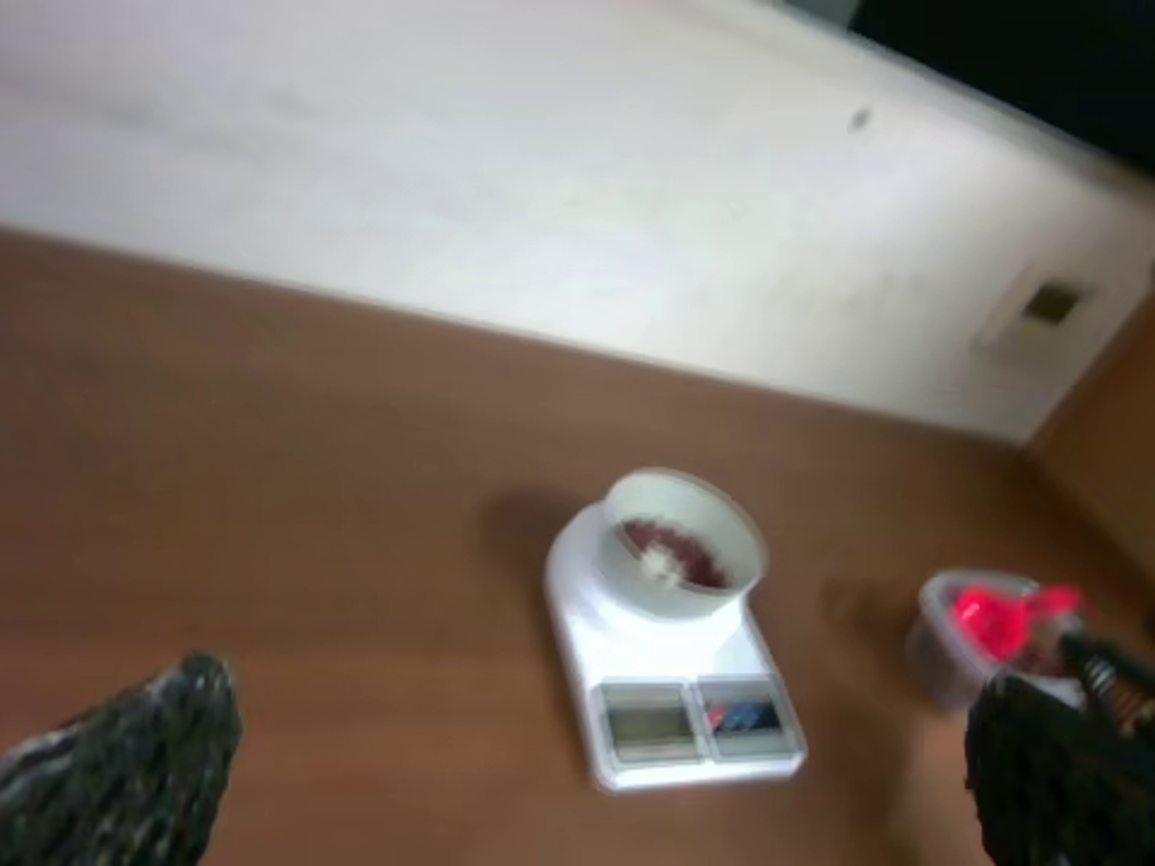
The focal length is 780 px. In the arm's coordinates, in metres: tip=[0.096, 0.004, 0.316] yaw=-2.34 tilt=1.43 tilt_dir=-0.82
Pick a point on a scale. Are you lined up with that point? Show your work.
Scale: pixel (682, 710)
Spot straight below the gripper: below the picture
Offset right in the picture ≈ 0.173 m
Offset up in the picture ≈ 0.257 m
Picture right, in the arm's axes = (cos(yaw), sin(yaw)) = (cos(-2.34), sin(-2.34)) = (-0.696, -0.718)
Picture up, in the arm's axes = (-sin(yaw), cos(yaw)) = (0.718, -0.696)
Move = offset right × picture right + offset up × picture up = 0.173 × (-0.696, -0.718) + 0.257 × (0.718, -0.696) = (0.064, -0.303) m
New position = tip + move = (0.096, 0.004) + (0.064, -0.303) = (0.160, -0.299) m
Distance to move = √(0.064² + (-0.303)²) = 0.310 m
Lined up (within 0.02 m)? 0.310 ≥ 0.02, so no
